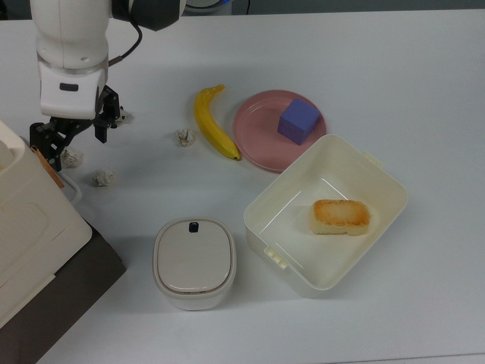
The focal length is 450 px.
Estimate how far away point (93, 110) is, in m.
0.56
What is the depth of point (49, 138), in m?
0.64
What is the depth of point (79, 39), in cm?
51.7
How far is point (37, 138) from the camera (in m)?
0.64
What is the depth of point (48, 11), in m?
0.49
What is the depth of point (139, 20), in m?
0.59
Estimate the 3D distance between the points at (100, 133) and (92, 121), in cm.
7.5
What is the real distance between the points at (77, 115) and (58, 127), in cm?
10.8
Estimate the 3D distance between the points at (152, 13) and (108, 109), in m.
0.22
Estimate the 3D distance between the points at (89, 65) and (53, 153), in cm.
18.0
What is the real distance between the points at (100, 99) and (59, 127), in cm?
7.2
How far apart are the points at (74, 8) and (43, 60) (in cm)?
9.7
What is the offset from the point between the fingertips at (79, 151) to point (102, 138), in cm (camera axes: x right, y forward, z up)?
3.3, 1.7, 2.3
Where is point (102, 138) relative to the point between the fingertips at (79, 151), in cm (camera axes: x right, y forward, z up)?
3.4, 1.6, 2.4
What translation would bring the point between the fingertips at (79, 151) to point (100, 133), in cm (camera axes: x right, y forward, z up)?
3.3, 1.0, 3.1
